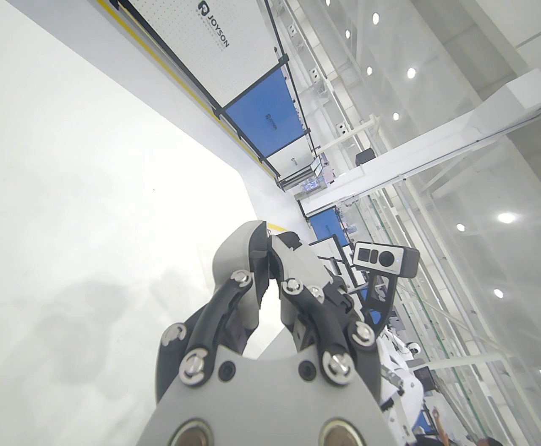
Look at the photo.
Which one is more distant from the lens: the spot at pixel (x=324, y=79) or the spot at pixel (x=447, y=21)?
The spot at pixel (x=324, y=79) is the more distant one.
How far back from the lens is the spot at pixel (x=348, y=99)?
About 3.77m.
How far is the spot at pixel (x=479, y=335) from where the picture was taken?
Depth: 2.84m.
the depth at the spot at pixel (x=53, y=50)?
That's 0.25m.
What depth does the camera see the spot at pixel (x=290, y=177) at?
2.83m from the camera.
